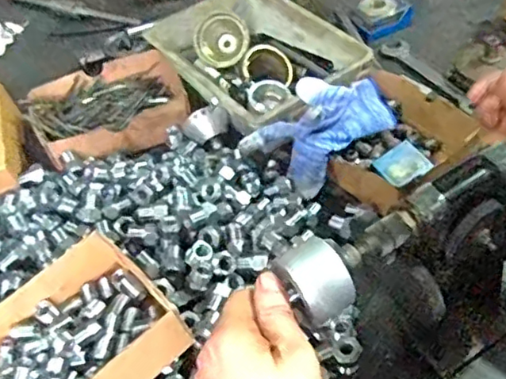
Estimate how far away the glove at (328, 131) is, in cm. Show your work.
Edge pixels: (238, 147), (397, 120)
Physical size ≈ 16.7 cm
Size in the image = sqrt((397 - 238)^2 + (147 - 120)^2) = 161 px
Focal length ≈ 600 px
Depth = focal length * physical size / size in the image = 600 * 16.7 / 161 = 62.2 cm
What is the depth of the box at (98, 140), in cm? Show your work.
Edge pixels: (33, 133), (183, 85)
Physical size ≈ 18.6 cm
Size in the image = sqrt((183 - 33)^2 + (133 - 85)^2) = 157 px
Depth = focal length * physical size / size in the image = 600 * 18.6 / 157 = 71.1 cm
